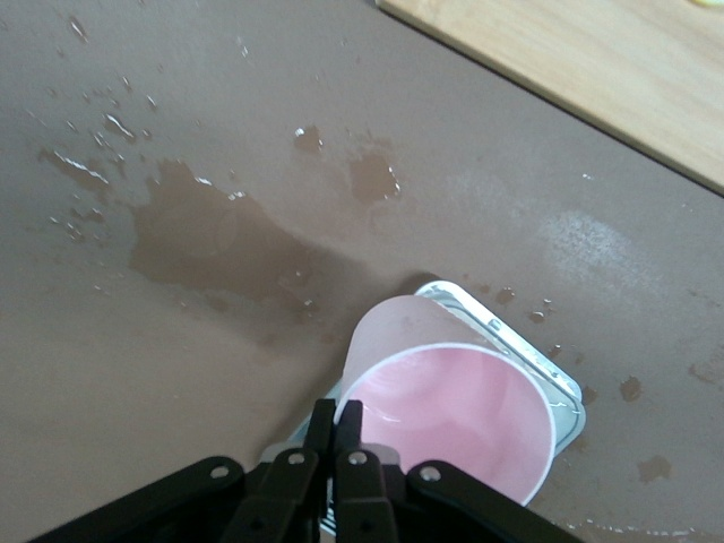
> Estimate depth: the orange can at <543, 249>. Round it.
orange can not visible
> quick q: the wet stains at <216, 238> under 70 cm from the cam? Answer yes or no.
yes
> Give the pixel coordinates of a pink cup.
<453, 408>
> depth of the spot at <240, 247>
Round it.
about 29 cm
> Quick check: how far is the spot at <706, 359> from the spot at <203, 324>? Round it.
about 37 cm
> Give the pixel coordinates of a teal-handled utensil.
not visible
